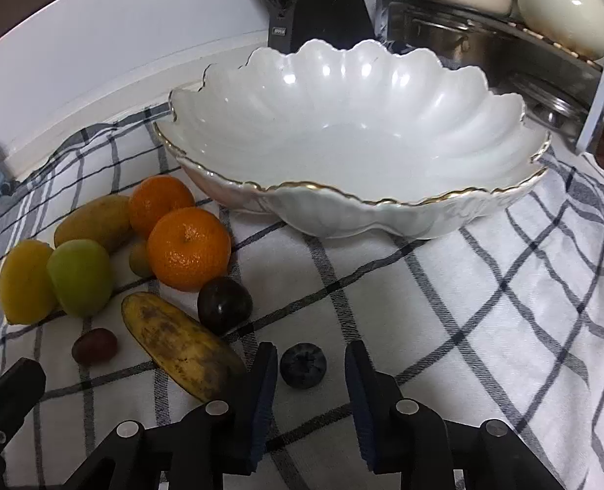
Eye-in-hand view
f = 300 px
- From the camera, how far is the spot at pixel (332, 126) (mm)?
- approx. 270 mm
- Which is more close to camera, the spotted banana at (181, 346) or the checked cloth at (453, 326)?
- the spotted banana
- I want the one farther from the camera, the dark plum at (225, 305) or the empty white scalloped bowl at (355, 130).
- the empty white scalloped bowl
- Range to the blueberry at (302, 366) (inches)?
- approx. 4.9 in
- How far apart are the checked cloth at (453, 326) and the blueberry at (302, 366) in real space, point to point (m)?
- approx. 0.084 m
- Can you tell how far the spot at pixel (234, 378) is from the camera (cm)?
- approx. 11.3 cm
